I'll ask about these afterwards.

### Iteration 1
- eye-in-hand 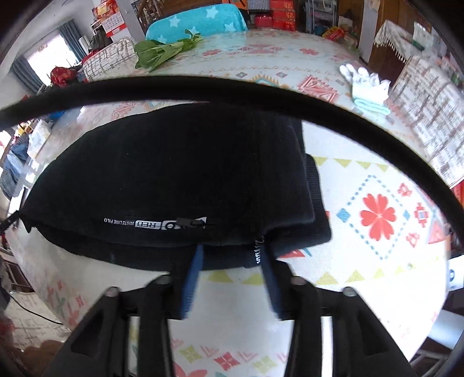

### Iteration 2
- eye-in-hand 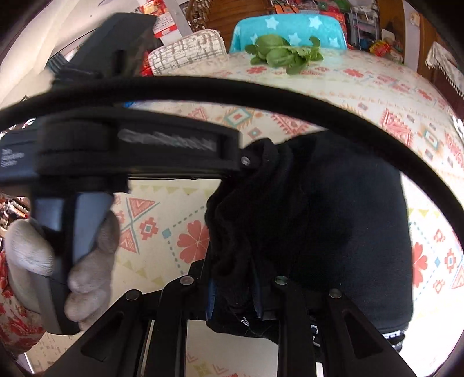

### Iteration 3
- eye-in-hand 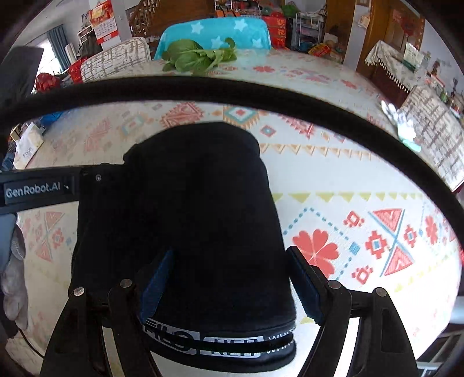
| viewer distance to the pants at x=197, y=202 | 113 millimeters |
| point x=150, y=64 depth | 415 millimeters |
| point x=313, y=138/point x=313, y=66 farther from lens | point x=313, y=66 |
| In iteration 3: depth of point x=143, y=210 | 117 millimeters |
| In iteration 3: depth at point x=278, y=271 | 91 millimeters |
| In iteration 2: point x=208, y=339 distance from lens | 130 millimeters |
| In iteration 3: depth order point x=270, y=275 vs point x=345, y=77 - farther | point x=345, y=77 |
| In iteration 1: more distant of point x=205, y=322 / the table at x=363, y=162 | the table at x=363, y=162 |
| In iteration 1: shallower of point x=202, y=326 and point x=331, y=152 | point x=202, y=326 |
